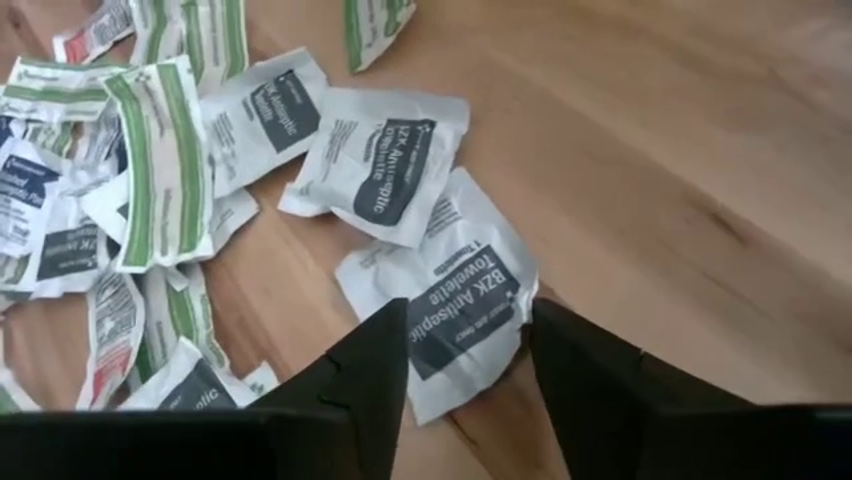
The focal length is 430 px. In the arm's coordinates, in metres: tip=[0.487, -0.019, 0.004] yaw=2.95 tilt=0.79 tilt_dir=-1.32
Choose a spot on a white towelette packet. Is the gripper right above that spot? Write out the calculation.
White towelette packet: at (446, 272)
Going straight down, the gripper lands at: (480, 315)
Error right in the picture ≈ -0.010 m
Error up in the picture ≈ 0.012 m
Picture right, in the arm's axes = (cos(yaw), sin(yaw)) = (cos(2.95), sin(2.95)) = (-0.982, 0.190)
Picture up, in the arm's axes = (-sin(yaw), cos(yaw)) = (-0.190, -0.982)
Move = error right * picture right + error up * picture up = -0.010 * (-0.982, 0.190) + 0.012 * (-0.190, -0.982) = (0.008, -0.014) m
Goal = tip + move = (0.487, -0.019) + (0.008, -0.014) = (0.495, -0.033) m
Length of the move = sqrt(0.008^2 + (-0.014)^2) = 0.016 m
Lined up (within 0.02 m)? 0.016 < 0.02, so yes
